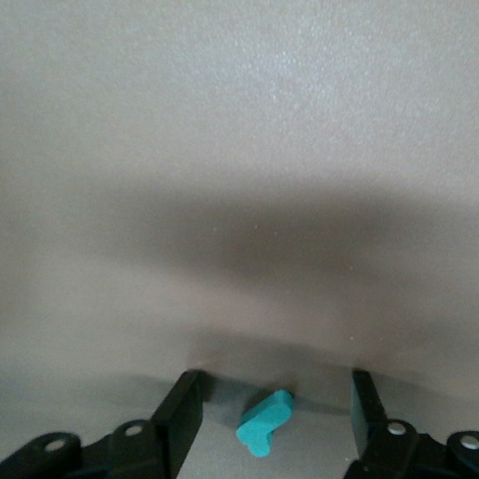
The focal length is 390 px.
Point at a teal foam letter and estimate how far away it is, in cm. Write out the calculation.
Position in the image: (265, 421)
Edges: (247, 447), (283, 388)
Size in pixels = √((283 − 247)² + (447 − 388)²) = 69 px
True size ≈ 2.7 cm
Distance = focal length × true size ÷ size in pixels = 390 × 2.7 ÷ 69 = 15.3 cm
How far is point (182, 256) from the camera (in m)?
0.141
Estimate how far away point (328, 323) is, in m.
0.145
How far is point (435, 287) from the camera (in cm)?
14.0
